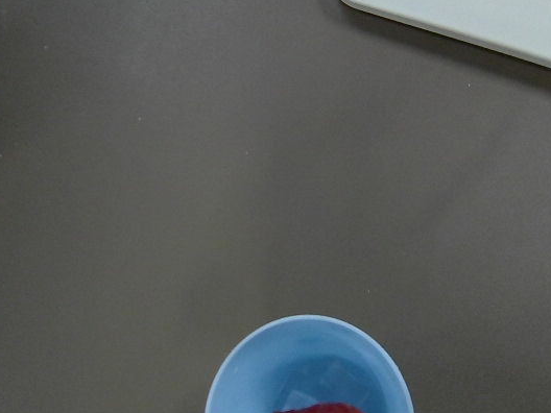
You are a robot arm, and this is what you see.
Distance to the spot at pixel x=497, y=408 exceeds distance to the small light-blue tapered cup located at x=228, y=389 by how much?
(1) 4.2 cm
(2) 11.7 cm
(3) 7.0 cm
1
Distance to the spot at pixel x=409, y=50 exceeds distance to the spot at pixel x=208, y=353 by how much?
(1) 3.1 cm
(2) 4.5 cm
2
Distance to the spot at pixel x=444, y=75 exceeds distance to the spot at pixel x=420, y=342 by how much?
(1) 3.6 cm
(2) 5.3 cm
2
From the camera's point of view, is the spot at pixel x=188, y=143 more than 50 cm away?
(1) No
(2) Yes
1
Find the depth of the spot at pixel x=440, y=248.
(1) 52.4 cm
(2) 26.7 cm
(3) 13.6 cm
2
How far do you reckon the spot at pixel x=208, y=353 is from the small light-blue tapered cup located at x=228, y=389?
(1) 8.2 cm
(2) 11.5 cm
1
